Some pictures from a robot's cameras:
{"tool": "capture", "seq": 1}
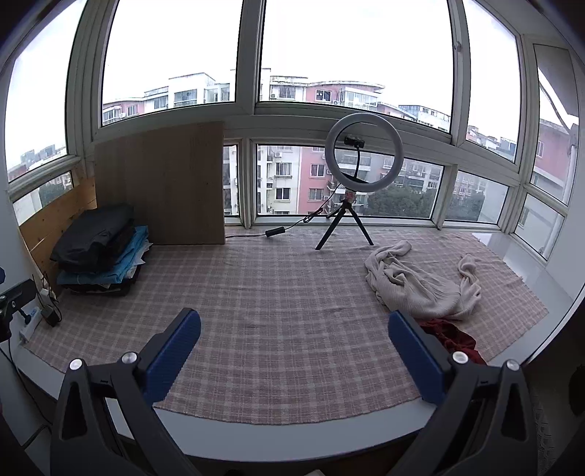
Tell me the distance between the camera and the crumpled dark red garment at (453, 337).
39.2 centimetres
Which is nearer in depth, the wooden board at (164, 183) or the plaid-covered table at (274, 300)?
The plaid-covered table
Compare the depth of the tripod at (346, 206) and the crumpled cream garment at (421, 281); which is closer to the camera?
The crumpled cream garment
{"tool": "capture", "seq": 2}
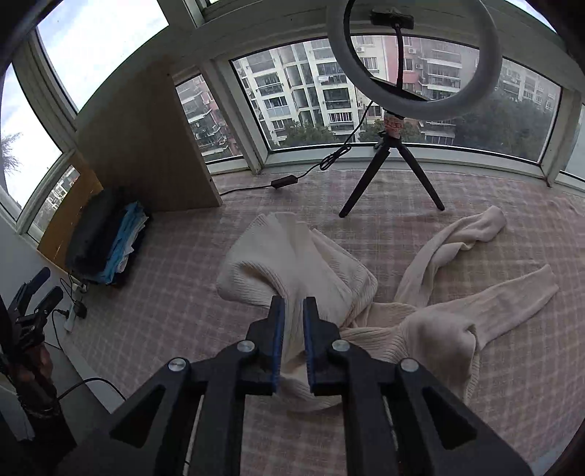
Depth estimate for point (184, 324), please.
39.7 centimetres
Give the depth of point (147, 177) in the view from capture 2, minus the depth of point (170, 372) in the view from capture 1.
44.8 centimetres
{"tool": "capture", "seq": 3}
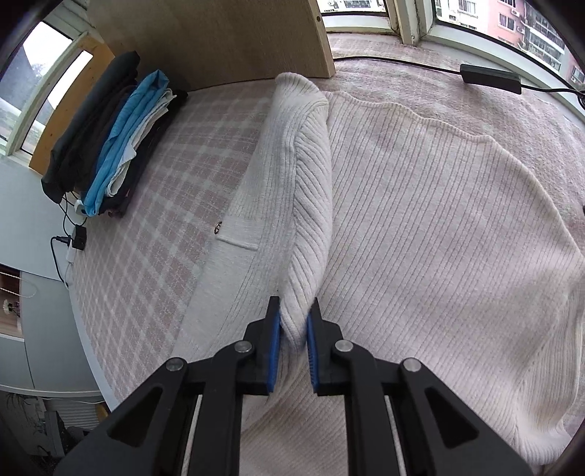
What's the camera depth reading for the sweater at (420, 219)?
12.9 centimetres
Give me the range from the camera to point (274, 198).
15.3 centimetres
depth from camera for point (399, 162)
14.4 centimetres
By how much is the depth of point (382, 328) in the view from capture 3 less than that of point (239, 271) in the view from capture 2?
6.3 centimetres
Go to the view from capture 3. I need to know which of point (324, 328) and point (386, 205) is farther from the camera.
Point (386, 205)
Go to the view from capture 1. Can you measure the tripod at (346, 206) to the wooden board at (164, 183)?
61.0 centimetres
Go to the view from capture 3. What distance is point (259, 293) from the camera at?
14.9 centimetres
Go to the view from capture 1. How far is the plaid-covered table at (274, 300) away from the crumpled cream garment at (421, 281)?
40.7 centimetres
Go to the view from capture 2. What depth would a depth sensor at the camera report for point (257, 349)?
7.6 centimetres
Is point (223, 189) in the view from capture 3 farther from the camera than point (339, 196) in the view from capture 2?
No
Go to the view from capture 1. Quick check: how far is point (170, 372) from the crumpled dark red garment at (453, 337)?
55.9 centimetres
